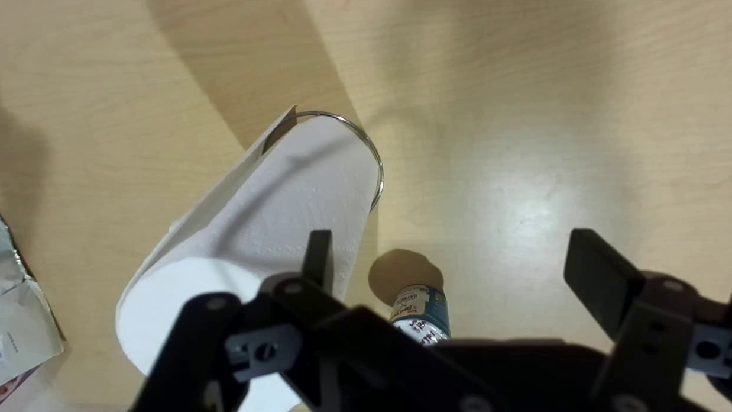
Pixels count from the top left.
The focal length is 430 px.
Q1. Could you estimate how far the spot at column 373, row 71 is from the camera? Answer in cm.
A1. I'd estimate 46.9 cm.

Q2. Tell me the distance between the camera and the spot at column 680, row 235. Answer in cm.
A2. 48.5 cm.

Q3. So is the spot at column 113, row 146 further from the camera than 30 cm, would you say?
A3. Yes.

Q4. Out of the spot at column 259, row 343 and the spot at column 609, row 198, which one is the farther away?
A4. That would be the spot at column 609, row 198.

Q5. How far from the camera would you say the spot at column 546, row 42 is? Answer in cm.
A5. Maybe 42.2 cm.

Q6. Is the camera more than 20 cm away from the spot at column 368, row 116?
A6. Yes.

